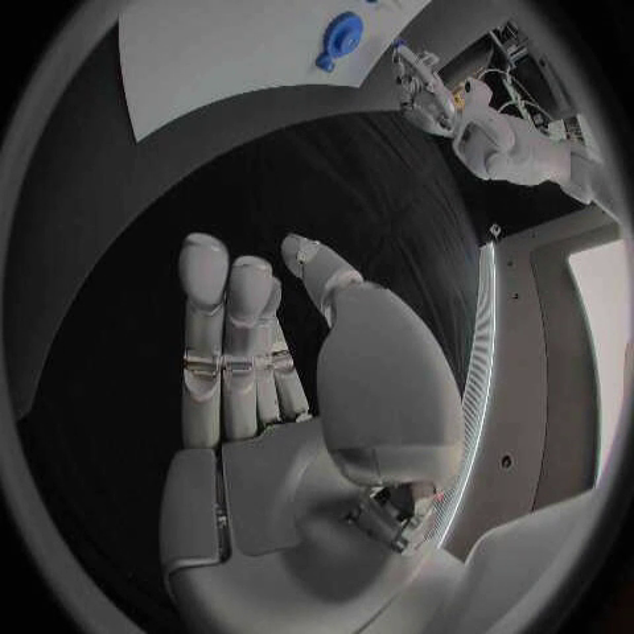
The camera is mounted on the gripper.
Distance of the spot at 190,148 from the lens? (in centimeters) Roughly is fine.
approximately 15 centimeters
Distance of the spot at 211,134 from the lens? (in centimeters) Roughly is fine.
approximately 16 centimeters
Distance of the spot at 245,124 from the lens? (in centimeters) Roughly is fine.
approximately 19 centimeters
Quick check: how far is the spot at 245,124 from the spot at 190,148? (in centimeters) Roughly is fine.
approximately 8 centimeters
